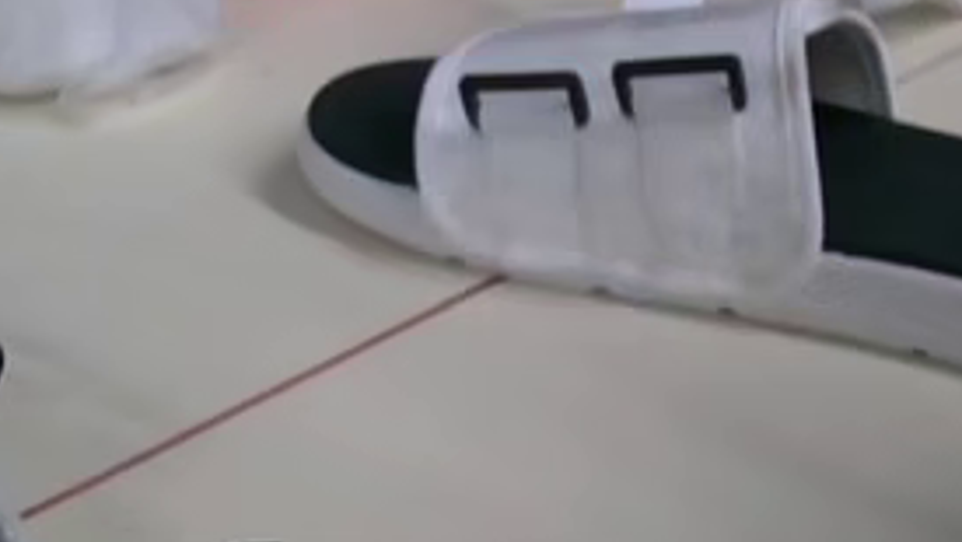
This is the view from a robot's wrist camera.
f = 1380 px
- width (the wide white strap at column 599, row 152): 0.069 m
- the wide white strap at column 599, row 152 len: 0.101 m
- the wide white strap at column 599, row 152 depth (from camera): 0.338 m
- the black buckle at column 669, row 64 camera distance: 0.324 m
